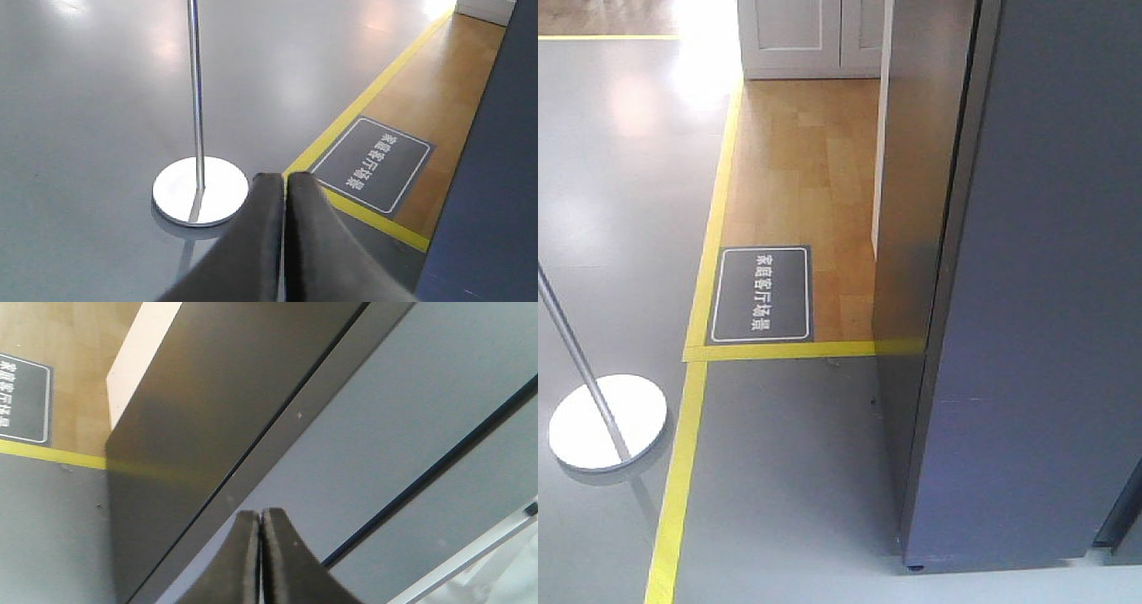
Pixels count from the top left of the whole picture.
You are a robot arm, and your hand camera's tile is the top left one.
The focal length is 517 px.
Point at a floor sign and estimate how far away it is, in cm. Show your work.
Location: (374, 164)
Opposite edges: (333, 143), (412, 182)
Apparent size = √((412 - 333)² + (182 - 143)²) = 88 px
Physical size ≈ 29.1 cm
Depth = focal length · physical size / apparent size = 517 · 29.1 / 88 = 171.0 cm
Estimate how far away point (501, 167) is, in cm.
55.5
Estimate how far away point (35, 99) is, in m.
1.895
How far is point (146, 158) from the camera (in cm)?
165.9
